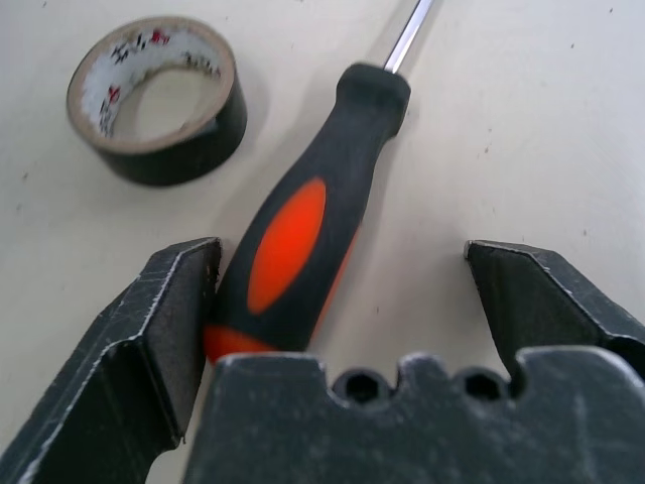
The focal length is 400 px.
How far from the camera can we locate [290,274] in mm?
87

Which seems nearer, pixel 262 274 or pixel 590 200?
pixel 262 274

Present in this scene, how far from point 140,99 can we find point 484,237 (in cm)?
10.9

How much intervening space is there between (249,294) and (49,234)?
0.063 metres

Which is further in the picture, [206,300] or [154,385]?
[206,300]

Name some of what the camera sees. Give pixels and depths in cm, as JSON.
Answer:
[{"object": "screwdriver", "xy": [307, 227], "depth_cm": 9.1}, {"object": "tape roll", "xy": [156, 96], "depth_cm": 12.2}]

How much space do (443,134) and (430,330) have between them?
0.059m

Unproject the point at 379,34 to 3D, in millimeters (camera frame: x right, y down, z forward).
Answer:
(21, -71, 135)

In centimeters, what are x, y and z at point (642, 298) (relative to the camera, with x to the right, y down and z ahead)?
(8.2, 1.4, 10.0)

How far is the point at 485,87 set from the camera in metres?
0.126

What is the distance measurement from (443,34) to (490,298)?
9.4 centimetres

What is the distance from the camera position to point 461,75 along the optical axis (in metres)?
0.128

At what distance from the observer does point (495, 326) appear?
0.296 feet

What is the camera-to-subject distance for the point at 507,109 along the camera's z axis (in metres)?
0.123

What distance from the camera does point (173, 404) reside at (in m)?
0.067

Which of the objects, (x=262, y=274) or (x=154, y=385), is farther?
(x=262, y=274)

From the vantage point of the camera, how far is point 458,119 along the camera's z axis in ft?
0.399

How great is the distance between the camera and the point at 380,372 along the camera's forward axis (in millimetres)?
94
